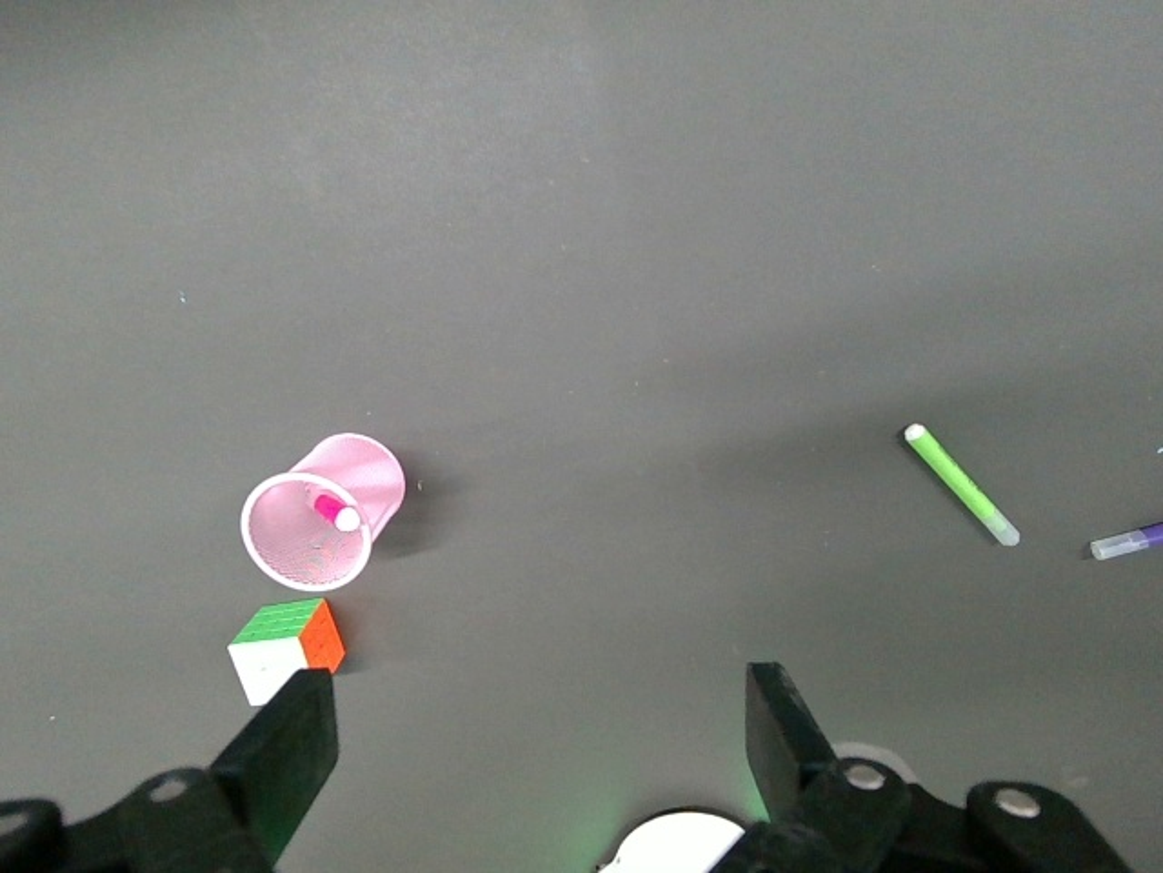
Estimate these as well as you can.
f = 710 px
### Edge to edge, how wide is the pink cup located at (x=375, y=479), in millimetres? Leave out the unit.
83

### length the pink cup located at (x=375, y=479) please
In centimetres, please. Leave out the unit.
12.9

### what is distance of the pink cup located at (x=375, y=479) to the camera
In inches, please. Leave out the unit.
20.8

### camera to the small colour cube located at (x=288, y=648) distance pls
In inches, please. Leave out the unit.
21.7

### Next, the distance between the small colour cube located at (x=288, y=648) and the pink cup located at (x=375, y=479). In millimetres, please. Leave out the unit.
156

